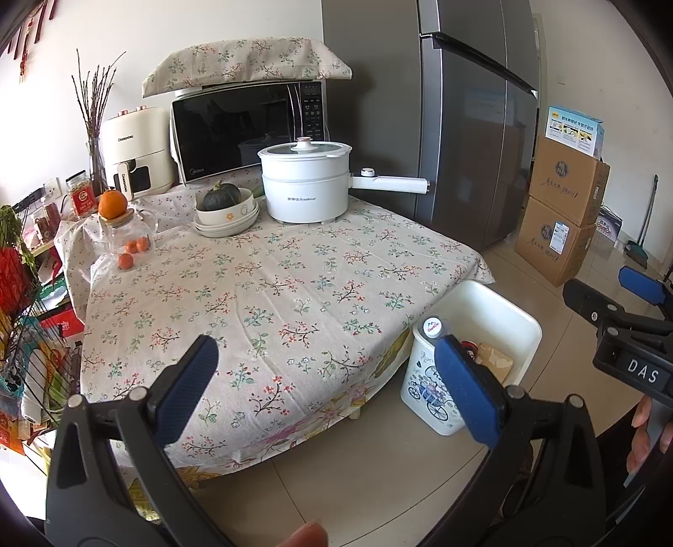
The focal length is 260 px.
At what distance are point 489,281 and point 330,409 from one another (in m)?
0.444

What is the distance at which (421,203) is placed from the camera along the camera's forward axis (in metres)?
0.718

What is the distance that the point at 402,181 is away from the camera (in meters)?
0.610

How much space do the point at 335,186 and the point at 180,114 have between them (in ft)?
1.518

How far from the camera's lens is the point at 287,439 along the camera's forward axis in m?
0.325

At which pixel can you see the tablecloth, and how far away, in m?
(274, 295), 0.425 m

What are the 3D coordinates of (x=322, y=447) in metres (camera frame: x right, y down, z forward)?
(-0.007, 0.399, 0.463)

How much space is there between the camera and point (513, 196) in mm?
960

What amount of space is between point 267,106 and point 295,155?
0.265 m

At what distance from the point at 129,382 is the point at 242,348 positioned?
187 millimetres

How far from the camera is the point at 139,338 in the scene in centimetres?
33.2

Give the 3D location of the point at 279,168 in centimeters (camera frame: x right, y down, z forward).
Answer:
(-10.2, -21.6, 54.5)

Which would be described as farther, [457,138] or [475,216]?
[475,216]

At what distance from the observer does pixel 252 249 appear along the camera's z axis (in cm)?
54.6

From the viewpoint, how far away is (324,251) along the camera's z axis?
0.531 meters

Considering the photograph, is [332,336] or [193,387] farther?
[332,336]

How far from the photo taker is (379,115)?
0.731m
